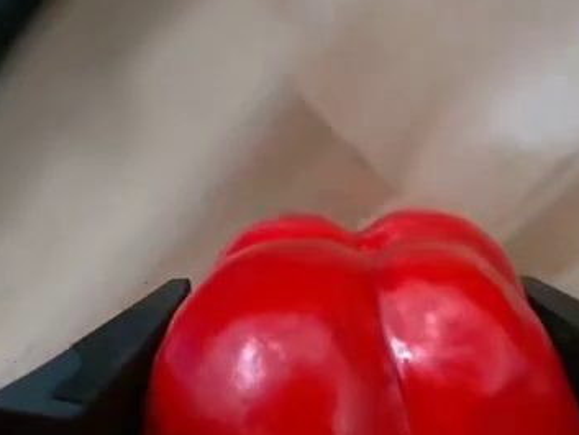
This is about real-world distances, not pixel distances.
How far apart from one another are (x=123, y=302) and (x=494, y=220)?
0.106 m

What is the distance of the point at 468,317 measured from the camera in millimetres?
62

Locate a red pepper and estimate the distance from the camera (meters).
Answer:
(369,360), 0.062 meters

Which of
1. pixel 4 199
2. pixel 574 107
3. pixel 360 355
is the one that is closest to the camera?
pixel 360 355

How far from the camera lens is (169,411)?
2.73 inches

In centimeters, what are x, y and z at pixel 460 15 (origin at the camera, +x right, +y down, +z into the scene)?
(4.0, -4.8, 12.4)

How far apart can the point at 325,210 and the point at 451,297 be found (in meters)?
0.079

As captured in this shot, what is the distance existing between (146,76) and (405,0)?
0.223ft

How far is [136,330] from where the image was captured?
0.083 m

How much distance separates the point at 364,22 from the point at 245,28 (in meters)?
0.030

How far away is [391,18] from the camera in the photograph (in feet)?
0.415

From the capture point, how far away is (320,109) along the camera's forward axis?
135 mm

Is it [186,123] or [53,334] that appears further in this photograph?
[53,334]

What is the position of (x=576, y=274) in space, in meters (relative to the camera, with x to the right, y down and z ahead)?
(0.074, 0.015, 0.133)

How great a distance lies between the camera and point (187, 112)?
0.141 metres

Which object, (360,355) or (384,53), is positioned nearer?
(360,355)

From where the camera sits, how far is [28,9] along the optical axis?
0.451 feet

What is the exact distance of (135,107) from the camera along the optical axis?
14.3 cm
